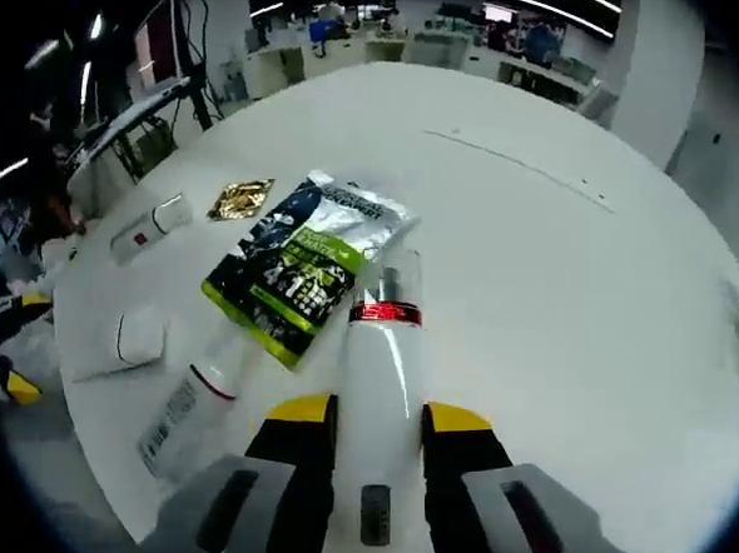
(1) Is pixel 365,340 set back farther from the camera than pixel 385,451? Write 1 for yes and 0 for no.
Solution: 1
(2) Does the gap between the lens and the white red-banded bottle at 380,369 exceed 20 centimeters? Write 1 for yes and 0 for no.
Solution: 0
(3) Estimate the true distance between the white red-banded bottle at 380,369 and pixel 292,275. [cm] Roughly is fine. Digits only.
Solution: 11
